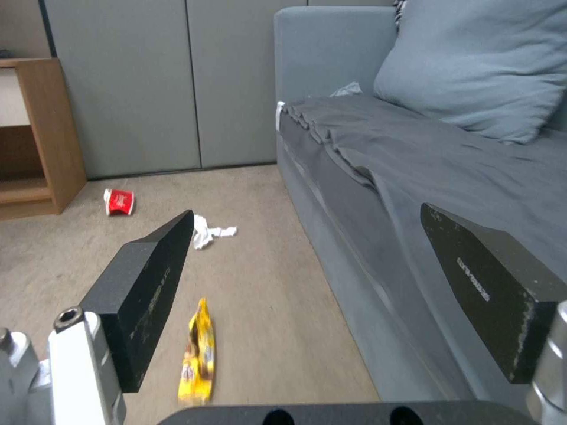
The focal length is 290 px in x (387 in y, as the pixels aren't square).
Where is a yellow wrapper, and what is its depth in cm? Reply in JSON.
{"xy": [198, 370], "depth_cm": 55.2}
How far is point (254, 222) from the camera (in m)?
1.00
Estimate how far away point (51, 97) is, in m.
1.08
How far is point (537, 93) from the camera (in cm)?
65.1
